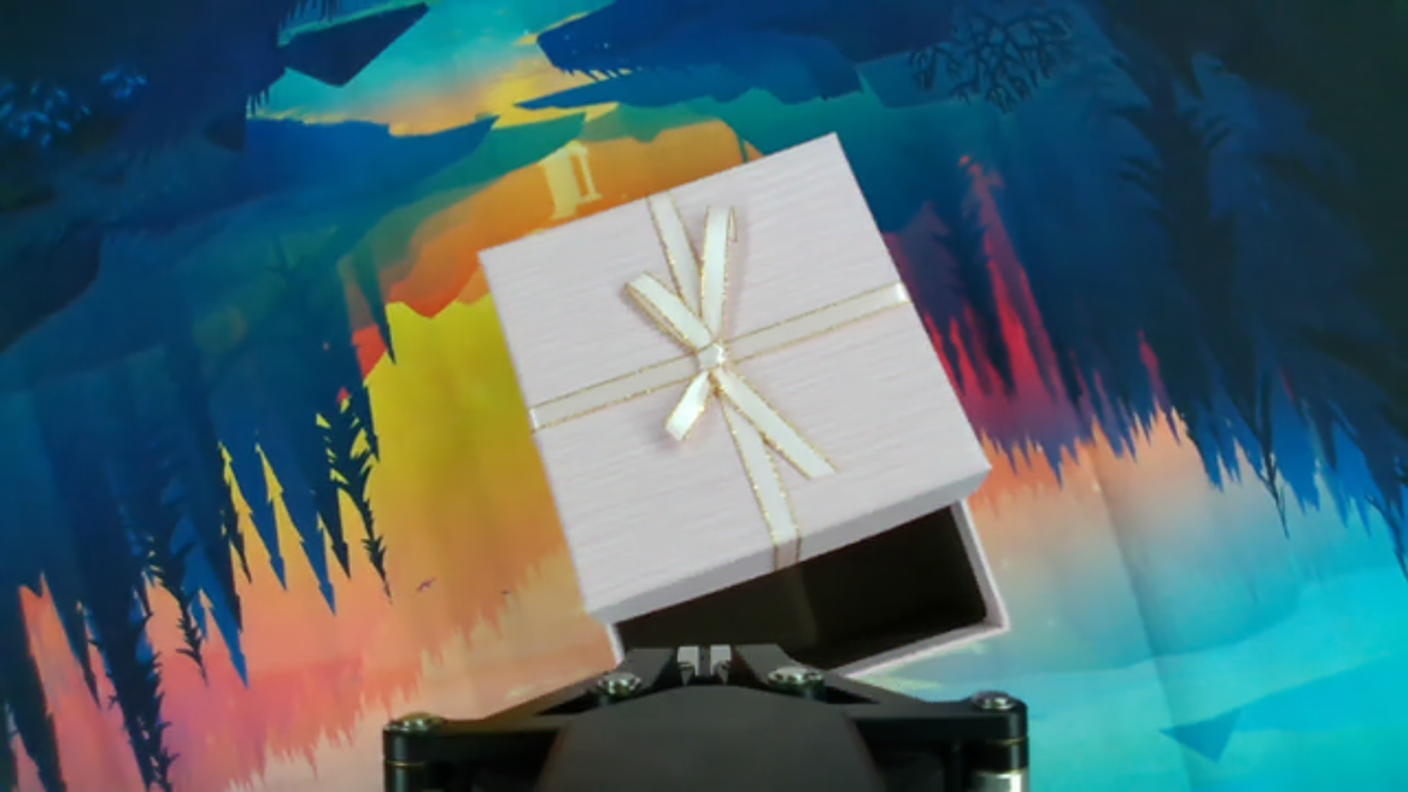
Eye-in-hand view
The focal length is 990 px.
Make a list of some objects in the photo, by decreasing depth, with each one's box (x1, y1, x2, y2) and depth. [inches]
1. white gift box: [612, 502, 1008, 675], 17.1 in
2. white gift box: [482, 136, 1005, 671], 14.5 in

